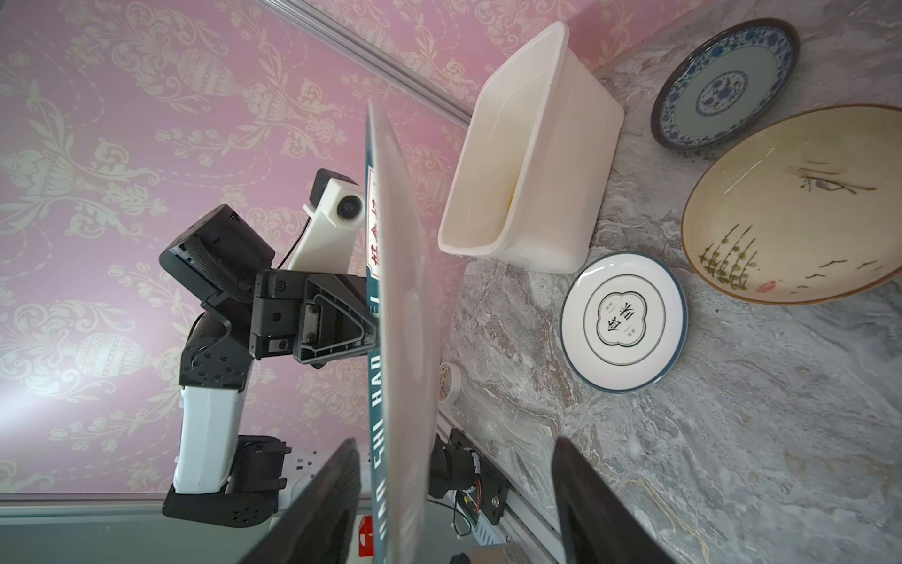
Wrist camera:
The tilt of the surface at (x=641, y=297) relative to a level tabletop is 2 deg.
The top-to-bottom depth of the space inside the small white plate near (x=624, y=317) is 13 mm.
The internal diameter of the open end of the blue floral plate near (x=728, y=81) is 135 mm.
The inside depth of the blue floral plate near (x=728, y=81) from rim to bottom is 13 mm.
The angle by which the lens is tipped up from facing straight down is 63 deg.
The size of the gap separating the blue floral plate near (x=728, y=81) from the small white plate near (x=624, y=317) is 139 mm.
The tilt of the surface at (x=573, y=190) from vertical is 6 deg.
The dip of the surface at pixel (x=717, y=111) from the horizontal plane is 1 deg.
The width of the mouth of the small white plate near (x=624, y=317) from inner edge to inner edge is 163 mm.
